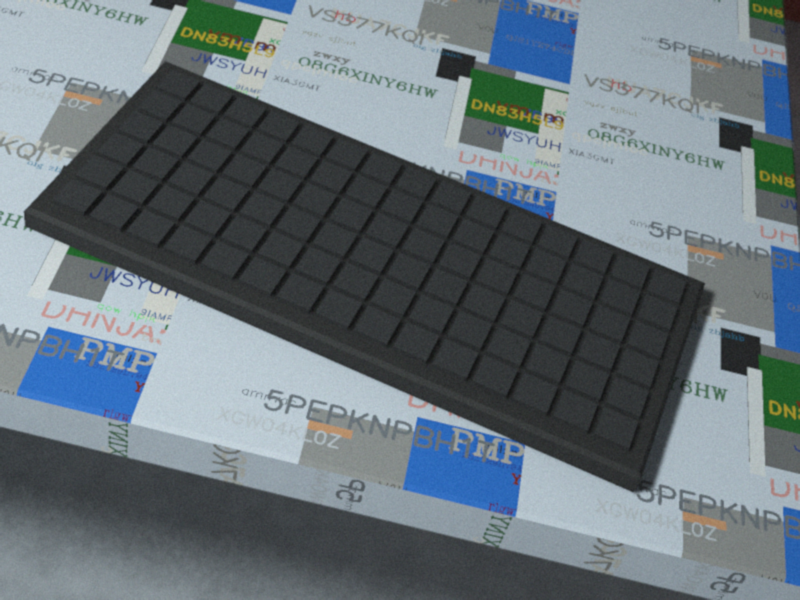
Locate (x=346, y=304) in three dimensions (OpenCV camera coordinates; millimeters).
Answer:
(-24, 2, 561)

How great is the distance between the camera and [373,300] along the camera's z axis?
56.5 cm

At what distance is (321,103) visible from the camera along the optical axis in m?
0.674

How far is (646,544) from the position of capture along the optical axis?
0.526 m

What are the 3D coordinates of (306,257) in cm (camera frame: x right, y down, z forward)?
(-4.3, -2.0, 57.5)

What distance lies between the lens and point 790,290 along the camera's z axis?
0.642 metres

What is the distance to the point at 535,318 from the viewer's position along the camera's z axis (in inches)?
22.64

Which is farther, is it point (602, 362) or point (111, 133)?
point (111, 133)

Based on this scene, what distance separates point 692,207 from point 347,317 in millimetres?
222

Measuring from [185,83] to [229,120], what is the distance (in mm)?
32

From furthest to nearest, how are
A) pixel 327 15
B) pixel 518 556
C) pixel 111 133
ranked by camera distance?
pixel 518 556 → pixel 327 15 → pixel 111 133

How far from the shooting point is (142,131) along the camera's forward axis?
61.1 centimetres

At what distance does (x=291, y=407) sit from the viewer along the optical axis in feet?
1.770

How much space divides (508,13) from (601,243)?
0.670 feet

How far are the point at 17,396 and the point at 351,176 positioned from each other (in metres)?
0.196

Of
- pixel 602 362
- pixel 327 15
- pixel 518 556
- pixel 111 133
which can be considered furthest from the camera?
pixel 518 556

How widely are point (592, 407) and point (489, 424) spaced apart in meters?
0.046

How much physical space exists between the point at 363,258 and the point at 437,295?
0.128ft

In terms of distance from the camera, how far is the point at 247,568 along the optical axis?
148.1 cm

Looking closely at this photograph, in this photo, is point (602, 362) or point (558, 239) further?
point (558, 239)

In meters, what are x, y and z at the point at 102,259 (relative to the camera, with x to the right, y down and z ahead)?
(-0.136, -0.019, 0.572)

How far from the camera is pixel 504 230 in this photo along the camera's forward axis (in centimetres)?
60.9
